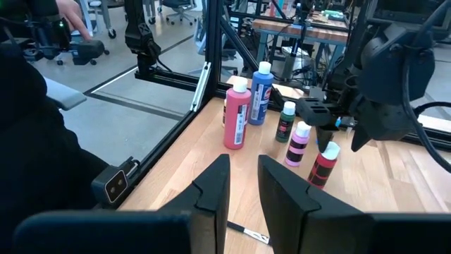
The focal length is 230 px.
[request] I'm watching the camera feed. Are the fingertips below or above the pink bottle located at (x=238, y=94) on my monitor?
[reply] below
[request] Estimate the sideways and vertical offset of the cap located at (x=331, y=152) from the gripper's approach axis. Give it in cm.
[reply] right: 17.7 centimetres and down: 13.0 centimetres
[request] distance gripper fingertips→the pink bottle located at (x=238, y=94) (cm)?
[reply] 35.8 centimetres
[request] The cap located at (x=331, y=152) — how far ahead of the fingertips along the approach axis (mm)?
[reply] 263 millimetres
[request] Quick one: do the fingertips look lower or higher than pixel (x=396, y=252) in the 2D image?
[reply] higher
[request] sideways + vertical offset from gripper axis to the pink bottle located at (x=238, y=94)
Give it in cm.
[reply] right: 1.7 centimetres and down: 4.7 centimetres
